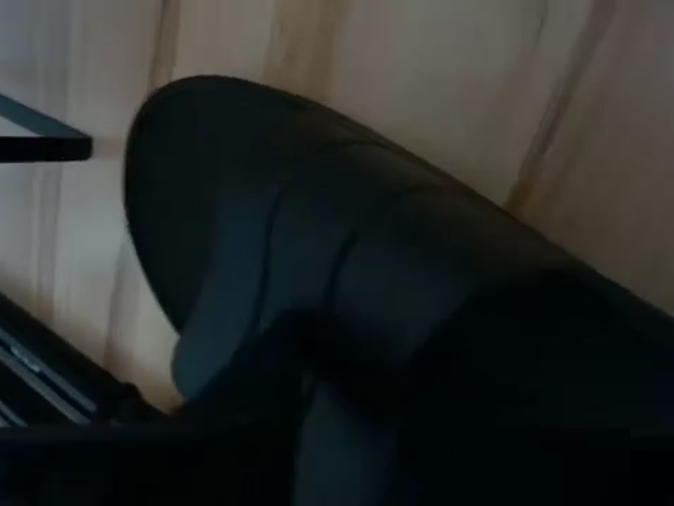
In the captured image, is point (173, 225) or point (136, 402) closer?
point (173, 225)

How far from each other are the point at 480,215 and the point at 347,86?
68mm

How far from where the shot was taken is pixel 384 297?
3.69 inches

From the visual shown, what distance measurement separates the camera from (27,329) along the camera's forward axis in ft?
0.822

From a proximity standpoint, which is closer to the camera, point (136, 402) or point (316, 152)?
point (316, 152)

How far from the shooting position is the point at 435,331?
0.289 ft

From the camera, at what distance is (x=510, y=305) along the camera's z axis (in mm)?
94

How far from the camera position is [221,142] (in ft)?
0.420

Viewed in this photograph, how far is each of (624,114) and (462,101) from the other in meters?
0.039

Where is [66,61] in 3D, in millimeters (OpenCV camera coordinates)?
(-127, -90, 202)

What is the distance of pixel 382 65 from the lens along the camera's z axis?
14.0 centimetres

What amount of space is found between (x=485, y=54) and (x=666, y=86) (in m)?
0.042

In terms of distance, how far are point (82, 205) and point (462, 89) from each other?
187mm

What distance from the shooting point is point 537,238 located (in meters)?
0.114

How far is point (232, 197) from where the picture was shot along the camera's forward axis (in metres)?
0.118

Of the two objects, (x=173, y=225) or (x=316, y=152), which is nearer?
(x=316, y=152)

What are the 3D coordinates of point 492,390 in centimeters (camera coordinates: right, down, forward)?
(2.3, 2.1, 7.0)

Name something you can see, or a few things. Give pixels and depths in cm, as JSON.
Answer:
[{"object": "slide", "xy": [308, 241], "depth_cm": 10.4}]
